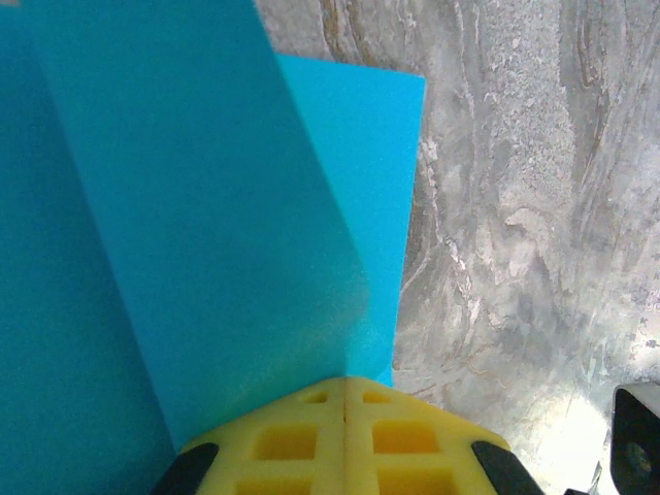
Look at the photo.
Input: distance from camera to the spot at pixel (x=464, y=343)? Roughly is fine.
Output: 14 cm
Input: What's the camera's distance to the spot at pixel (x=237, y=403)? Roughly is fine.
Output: 7 cm
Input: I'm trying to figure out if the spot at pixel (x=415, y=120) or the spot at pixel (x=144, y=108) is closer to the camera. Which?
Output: the spot at pixel (x=144, y=108)
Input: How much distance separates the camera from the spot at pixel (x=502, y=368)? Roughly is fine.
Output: 17 cm
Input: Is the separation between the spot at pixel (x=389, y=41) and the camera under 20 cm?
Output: yes
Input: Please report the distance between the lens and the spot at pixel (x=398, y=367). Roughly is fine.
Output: 11 cm
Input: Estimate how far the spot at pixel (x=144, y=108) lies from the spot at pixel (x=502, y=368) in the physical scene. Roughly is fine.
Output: 17 cm
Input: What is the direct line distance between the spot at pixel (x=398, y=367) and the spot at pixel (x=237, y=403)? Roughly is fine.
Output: 5 cm
